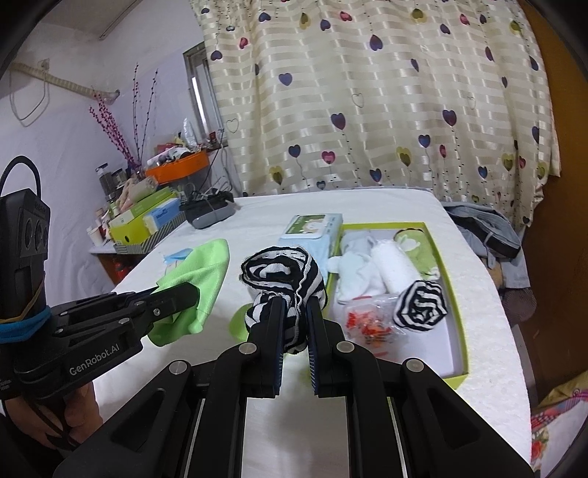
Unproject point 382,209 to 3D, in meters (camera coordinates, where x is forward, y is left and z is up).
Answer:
(0.485, -0.206, 0.085)

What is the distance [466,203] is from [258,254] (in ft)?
2.59

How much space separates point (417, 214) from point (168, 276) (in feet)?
1.56

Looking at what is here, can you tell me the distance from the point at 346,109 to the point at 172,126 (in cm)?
80.0

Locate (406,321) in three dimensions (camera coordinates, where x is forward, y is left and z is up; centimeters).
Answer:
(20.8, -12.0, -7.8)

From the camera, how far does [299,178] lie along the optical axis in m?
0.80

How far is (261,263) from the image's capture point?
0.13m

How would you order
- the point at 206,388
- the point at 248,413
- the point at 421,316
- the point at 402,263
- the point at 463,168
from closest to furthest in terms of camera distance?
the point at 206,388
the point at 248,413
the point at 421,316
the point at 402,263
the point at 463,168

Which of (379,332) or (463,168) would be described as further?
(463,168)

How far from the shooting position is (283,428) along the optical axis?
16.1 centimetres

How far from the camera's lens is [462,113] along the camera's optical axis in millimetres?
525

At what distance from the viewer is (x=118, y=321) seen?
90 millimetres

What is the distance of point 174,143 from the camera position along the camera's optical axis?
855 mm

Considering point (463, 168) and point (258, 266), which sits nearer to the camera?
point (258, 266)

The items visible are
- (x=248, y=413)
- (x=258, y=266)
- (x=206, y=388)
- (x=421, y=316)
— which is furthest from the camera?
(x=421, y=316)

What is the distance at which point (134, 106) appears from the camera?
78.5 centimetres

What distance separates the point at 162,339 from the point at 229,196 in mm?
540

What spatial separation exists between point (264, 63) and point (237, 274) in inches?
28.25

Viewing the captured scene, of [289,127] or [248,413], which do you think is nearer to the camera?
[248,413]

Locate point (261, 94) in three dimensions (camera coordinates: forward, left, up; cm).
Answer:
(66.1, 11.0, 53.5)

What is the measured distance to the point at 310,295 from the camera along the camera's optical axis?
0.12 m

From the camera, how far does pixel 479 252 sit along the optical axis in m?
0.50

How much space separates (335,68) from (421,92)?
0.29 m
